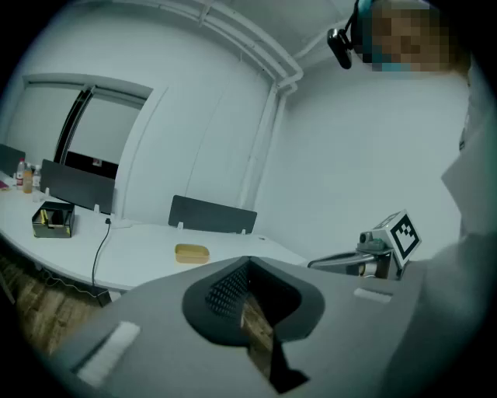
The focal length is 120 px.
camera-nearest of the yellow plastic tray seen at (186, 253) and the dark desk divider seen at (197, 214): the yellow plastic tray
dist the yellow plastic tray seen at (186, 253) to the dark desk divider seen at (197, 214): 377mm
